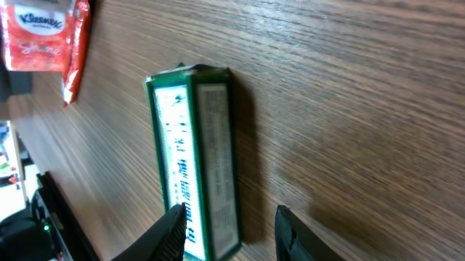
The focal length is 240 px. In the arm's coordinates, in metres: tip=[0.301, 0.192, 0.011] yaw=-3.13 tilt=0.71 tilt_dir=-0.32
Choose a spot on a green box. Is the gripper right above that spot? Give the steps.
Green box: at (187, 90)
Spot straight below the gripper: (263, 193)
Error right in the image ≈ -0.021 m
Error up in the image ≈ 0.049 m
Image right, in the arm's axes = (cos(yaw), sin(yaw)) = (cos(-3.13), sin(-3.13)) = (-1.000, -0.012)
Image up, in the arm's axes = (-sin(yaw), cos(yaw)) = (0.012, -1.000)
Move = error right × image right + error up × image up = -0.021 × (-1.000, -0.012) + 0.049 × (0.012, -1.000) = (0.022, -0.049) m
Target = tip + move = (0.301, 0.192) + (0.022, -0.049) = (0.323, 0.143) m
Distance to move = √(0.022² + (-0.049)²) = 0.054 m
Lined up (within 0.02 m)? 0.054 ≥ 0.02, so no
